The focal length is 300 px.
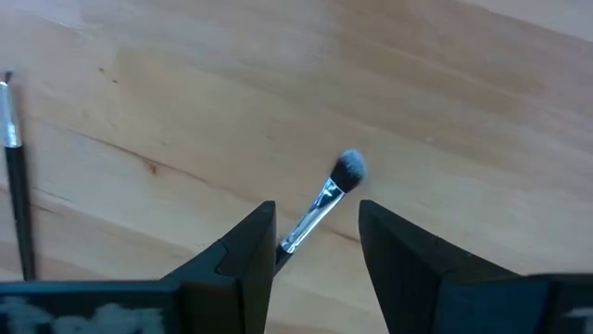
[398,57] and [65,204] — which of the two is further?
[65,204]

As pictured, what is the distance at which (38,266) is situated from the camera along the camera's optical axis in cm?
19.1

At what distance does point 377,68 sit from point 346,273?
0.095 m

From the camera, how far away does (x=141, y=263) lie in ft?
0.558

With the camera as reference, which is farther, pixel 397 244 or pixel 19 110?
pixel 19 110

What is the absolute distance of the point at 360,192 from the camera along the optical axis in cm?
12.2

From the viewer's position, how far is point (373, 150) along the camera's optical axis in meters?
0.112

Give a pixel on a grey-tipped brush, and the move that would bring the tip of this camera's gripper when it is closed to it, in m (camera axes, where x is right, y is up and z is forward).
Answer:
(326,200), offset (0.003, 0.003, 0.017)

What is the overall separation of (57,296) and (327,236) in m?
0.112

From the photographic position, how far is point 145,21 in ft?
0.346

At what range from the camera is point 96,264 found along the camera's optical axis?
179 mm

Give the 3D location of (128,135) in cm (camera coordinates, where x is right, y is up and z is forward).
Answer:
(-7.2, 1.2, 13.0)

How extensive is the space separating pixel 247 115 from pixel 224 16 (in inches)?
1.36

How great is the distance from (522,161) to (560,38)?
40mm

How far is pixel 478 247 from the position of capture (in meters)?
0.124

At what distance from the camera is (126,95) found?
0.396 ft

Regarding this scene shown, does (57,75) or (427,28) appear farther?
(57,75)

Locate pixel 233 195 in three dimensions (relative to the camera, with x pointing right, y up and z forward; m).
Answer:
(-0.027, -0.014, 0.135)
